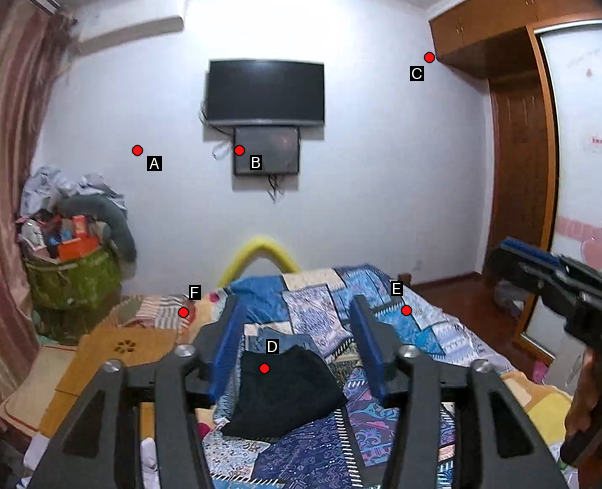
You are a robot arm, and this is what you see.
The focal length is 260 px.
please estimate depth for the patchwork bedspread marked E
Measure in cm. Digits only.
79.9
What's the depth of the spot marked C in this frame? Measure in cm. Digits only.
155.9
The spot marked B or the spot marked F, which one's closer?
spot marked F
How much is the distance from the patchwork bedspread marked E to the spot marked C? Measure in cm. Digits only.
208.1
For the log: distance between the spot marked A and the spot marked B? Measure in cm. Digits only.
67.5
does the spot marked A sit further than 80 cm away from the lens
Yes
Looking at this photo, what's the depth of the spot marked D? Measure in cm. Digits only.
55.7
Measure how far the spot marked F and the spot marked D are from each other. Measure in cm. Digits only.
52.3
